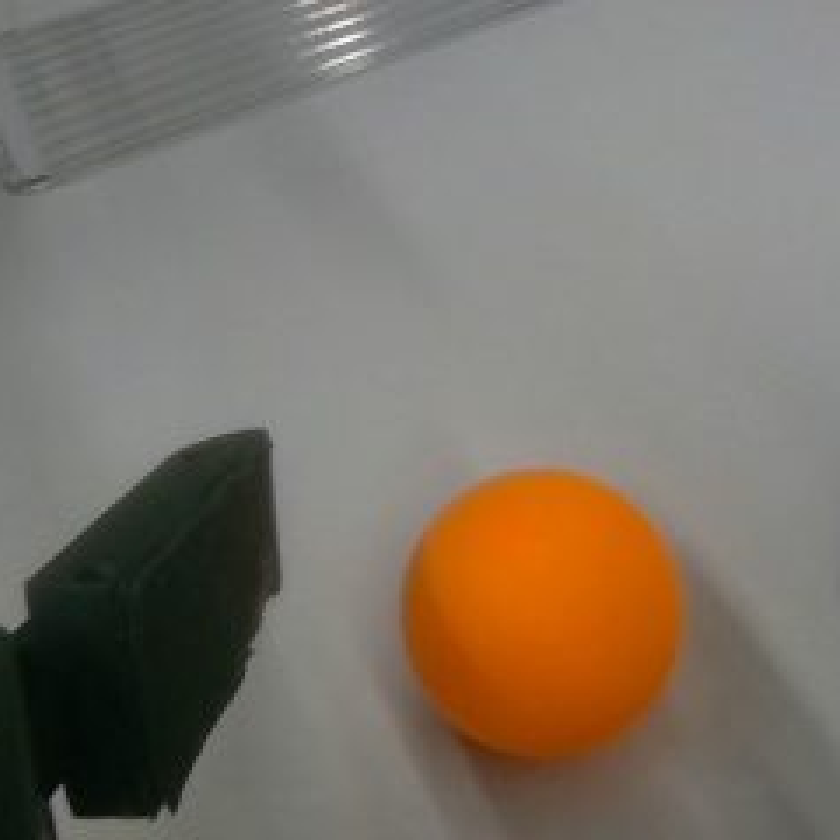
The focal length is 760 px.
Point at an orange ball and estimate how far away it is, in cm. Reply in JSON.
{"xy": [540, 603], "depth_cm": 9.6}
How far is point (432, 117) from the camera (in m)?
0.22
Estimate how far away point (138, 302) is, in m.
0.18
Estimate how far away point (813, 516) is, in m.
0.14
